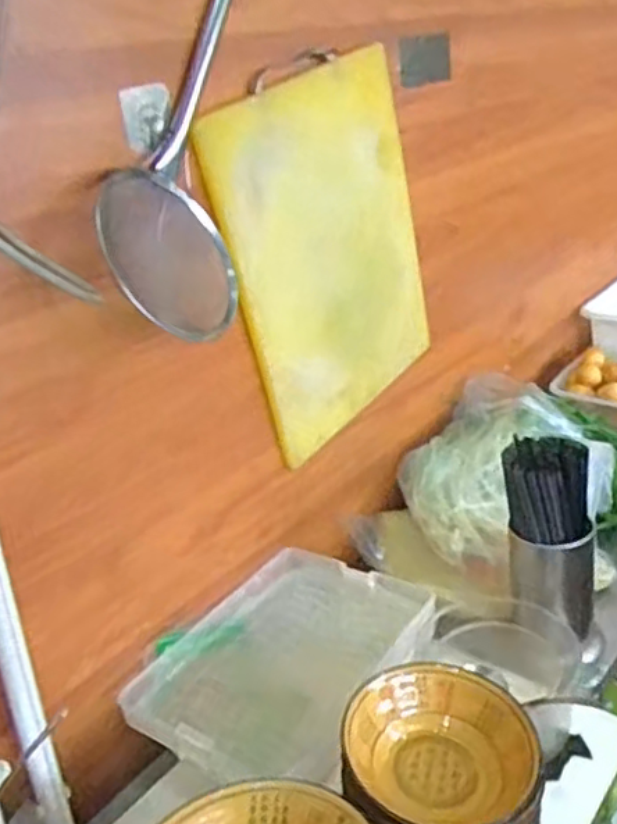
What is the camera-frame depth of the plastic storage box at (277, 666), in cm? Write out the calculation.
Edge pixels: (342, 563), (200, 773)
Actual size across the view ≈ 28.3 cm
Apparent size = √((342 - 200)² + (773 - 563)²) = 254 px
Focal length ≈ 800 px
Distance from the camera = focal length × actual size / apparent size = 800 × 28.3 / 254 = 89.1 cm
